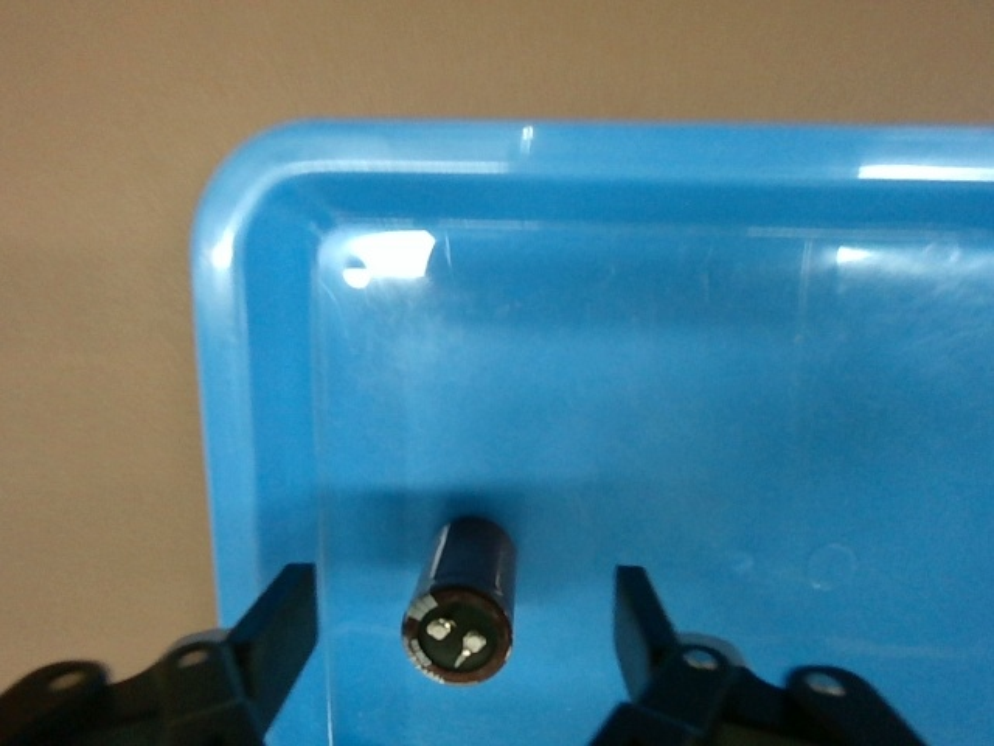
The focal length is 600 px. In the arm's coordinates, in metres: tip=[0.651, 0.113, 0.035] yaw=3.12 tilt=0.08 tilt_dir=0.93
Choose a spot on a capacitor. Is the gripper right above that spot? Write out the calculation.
Capacitor: pixel (462, 603)
Where the gripper would land: (464, 607)
Error right in the picture ≈ 0.001 m
Error up in the picture ≈ 0.008 m
Picture right, in the arm's axes = (cos(yaw), sin(yaw)) = (cos(3.12), sin(3.12)) = (-1.000, 0.022)
Picture up, in the arm's axes = (-sin(yaw), cos(yaw)) = (-0.022, -1.000)
Move = error right * picture right + error up * picture up = 0.001 * (-1.000, 0.022) + 0.008 * (-0.022, -1.000) = (-0.001, -0.008) m
Goal = tip + move = (0.651, 0.113) + (-0.001, -0.008) = (0.650, 0.105) m
Length of the move = sqrt((-0.001)^2 + (-0.008)^2) = 0.008 m
Lined up (within 0.02 m)? 0.008 < 0.02, so yes
